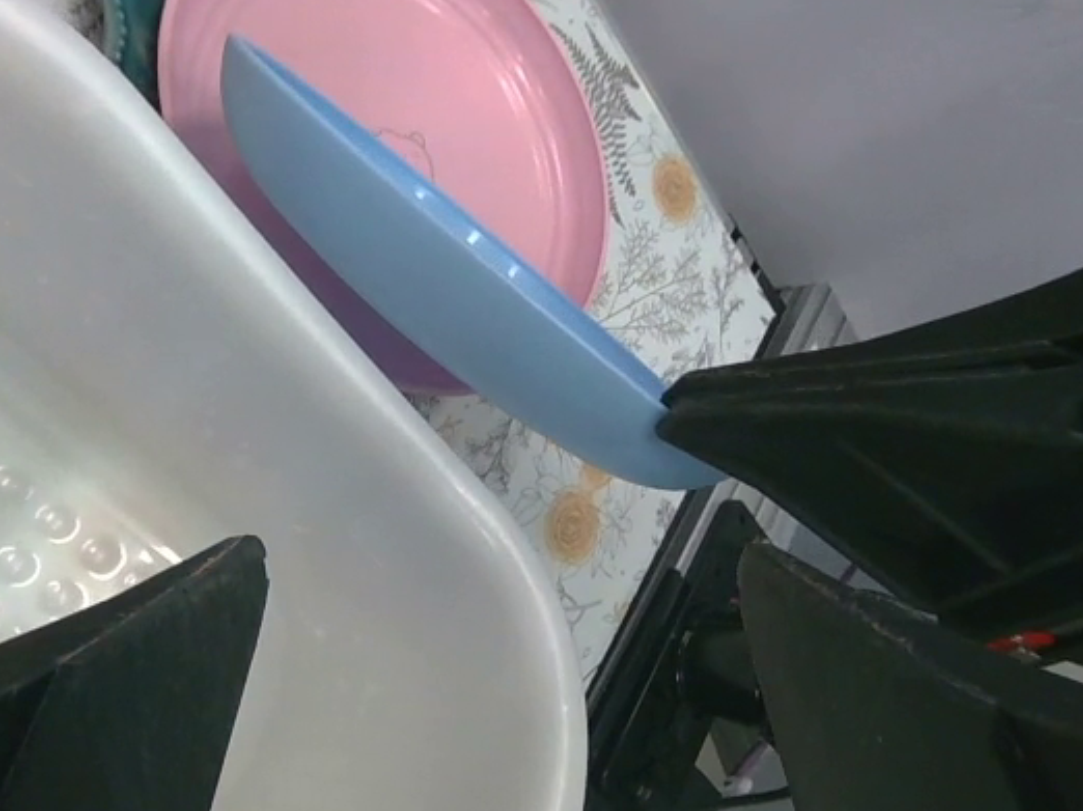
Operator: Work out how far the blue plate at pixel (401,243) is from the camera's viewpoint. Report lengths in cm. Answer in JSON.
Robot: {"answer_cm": 18.0}
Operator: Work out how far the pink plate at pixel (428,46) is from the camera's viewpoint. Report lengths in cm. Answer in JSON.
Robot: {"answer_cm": 33.5}
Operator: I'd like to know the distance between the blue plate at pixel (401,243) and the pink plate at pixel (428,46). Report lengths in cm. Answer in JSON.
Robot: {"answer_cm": 19.8}
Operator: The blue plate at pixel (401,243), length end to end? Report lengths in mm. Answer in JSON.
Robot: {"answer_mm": 145}
